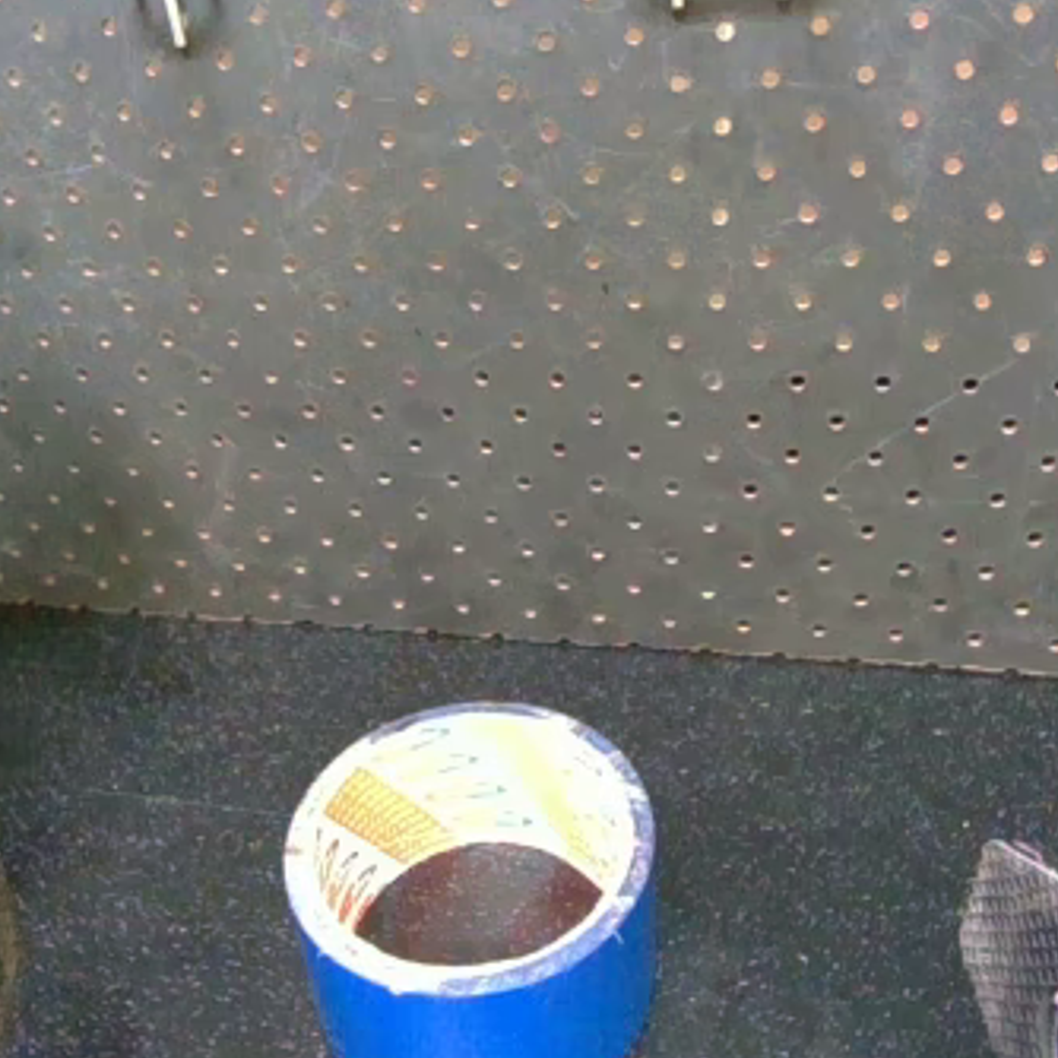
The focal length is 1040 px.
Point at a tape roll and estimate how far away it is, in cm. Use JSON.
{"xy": [473, 841], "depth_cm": 30.4}
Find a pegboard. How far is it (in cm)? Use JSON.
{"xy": [894, 318], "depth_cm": 31.2}
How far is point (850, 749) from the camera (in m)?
0.33
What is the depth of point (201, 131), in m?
0.34
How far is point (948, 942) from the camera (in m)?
0.26
